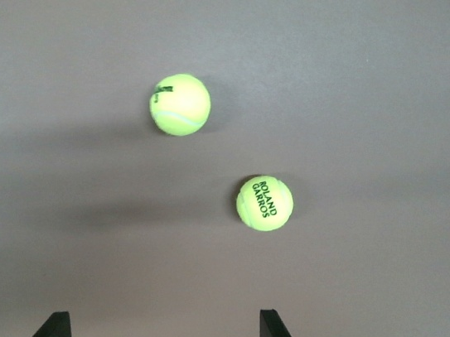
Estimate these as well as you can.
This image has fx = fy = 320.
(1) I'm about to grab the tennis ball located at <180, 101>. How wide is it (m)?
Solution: 0.065
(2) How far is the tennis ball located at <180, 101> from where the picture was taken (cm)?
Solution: 33.7
